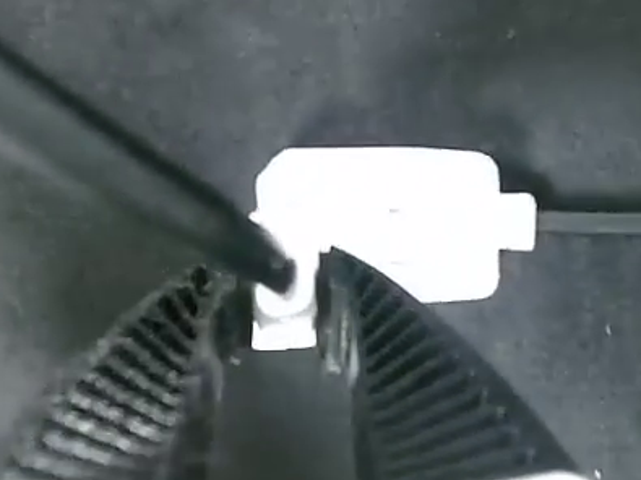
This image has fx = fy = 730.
How far is pixel (59, 247) from where the picture was taken, in centimeters?
=> 20.5
Which of pixel (25, 393) or pixel (416, 462) is the shorter distance from the camera?
=> pixel (416, 462)
Distance of pixel (103, 326) from the lens, in centimeters?
=> 21.1
Tell me the distance from the viewpoint to pixel (568, 120). Answer in centimeters.
=> 14.9
Between pixel (59, 247) and pixel (103, 326), what's the distance, in centimeters?
=> 2.5
For pixel (593, 201) and pixel (432, 461), whose distance to the camera is larger?
=> pixel (593, 201)
Distance from pixel (416, 462) to pixel (593, 201), in centimeters?
=> 8.9
Using depth, how far is pixel (25, 393) from pixel (568, 120), in centimeters?
=> 17.7
